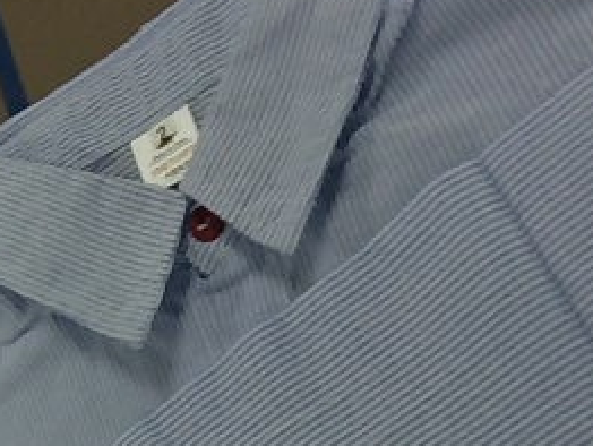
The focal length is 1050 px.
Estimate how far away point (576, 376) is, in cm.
29.2
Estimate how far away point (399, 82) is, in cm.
33.4
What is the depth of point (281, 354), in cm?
33.6
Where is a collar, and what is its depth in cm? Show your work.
Pixel: (270, 35)
Endpoints: (9, 288), (378, 15)
Size in pixels = sqrt((378 - 9)**2 + (288 - 15)**2) = 459 px
Physical size ~ 15.7 cm
Depth = focal length * physical size / size in pixels = 1050 * 15.7 / 459 = 35.9 cm
